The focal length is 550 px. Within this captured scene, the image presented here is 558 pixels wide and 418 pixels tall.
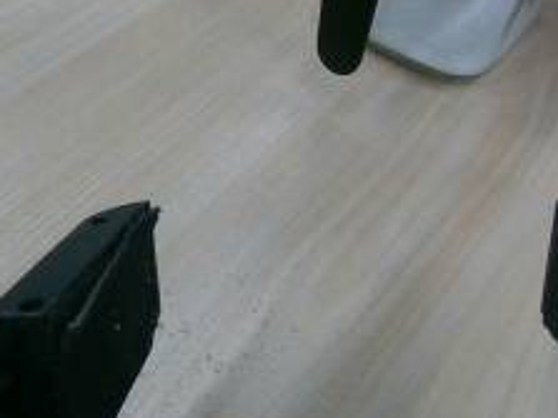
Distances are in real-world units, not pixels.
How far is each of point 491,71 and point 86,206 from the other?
147mm

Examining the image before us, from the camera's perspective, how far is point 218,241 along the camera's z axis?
0.499 ft

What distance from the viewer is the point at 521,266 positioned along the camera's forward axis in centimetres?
14.9

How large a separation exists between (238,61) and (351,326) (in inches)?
4.17

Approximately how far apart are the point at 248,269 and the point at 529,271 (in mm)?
78

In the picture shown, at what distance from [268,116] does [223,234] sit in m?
0.047

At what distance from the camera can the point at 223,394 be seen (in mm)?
129

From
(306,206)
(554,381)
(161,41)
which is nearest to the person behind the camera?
(554,381)

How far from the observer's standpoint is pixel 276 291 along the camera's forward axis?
0.472 ft

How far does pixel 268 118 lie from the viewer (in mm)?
179

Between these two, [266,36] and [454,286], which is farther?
[266,36]

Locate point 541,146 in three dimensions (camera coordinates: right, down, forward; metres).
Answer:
(0.087, -0.021, 0.174)

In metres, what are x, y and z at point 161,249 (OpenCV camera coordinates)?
(-0.032, 0.011, 0.151)

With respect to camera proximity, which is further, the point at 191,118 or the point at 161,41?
the point at 161,41

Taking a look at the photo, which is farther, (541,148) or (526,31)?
(526,31)

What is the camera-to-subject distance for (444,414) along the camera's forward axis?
4.97 inches

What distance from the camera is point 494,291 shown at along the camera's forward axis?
144 mm

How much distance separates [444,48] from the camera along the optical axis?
0.591ft

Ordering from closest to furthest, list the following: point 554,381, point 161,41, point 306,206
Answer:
1. point 554,381
2. point 306,206
3. point 161,41

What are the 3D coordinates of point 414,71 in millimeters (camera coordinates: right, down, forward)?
(49, -50, 194)

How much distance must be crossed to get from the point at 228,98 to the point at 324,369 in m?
0.096

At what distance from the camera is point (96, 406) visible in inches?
2.90

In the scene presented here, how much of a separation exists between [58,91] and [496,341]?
15.6 centimetres
